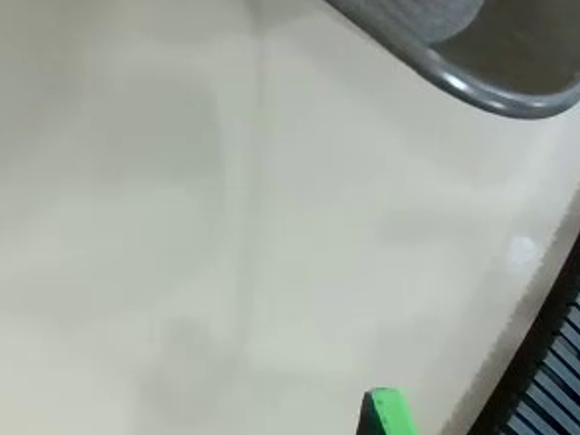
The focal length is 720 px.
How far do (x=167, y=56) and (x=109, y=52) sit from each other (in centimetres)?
2.4

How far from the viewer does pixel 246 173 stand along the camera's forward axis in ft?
0.940

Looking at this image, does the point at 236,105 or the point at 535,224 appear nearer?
the point at 236,105

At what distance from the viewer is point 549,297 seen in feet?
1.062

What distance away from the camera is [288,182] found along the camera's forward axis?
292 mm

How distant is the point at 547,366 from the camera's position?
0.970 ft

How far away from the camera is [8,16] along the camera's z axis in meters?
0.263

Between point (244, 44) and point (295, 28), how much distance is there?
2.5cm

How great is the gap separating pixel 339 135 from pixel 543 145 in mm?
111

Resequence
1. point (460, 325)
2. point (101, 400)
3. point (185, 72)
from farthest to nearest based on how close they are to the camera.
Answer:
point (460, 325), point (185, 72), point (101, 400)

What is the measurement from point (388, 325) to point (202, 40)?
143 millimetres

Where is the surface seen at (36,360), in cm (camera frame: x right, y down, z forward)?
(-9.4, 5.5, 25.1)

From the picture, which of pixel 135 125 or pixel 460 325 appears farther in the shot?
pixel 460 325

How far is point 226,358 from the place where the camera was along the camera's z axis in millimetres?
274

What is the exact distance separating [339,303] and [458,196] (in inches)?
2.97

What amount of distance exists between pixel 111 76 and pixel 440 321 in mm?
174

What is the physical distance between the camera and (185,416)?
26.6cm

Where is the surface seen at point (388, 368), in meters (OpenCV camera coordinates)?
(0.043, 0.064, 0.296)

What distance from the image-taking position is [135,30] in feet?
0.918

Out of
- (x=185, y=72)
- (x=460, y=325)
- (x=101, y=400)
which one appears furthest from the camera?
(x=460, y=325)

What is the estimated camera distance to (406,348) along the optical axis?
0.299 meters

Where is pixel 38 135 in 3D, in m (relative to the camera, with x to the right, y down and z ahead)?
(-0.097, -0.032, 0.262)

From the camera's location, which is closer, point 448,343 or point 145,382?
point 145,382
